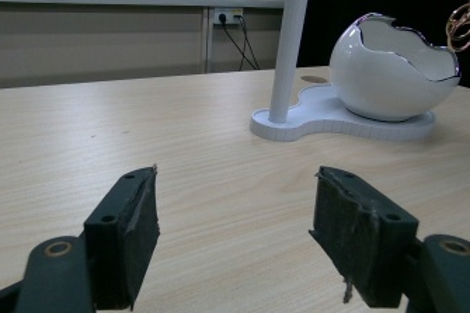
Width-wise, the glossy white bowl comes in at 0.12 m.
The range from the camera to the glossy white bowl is 0.30 m.
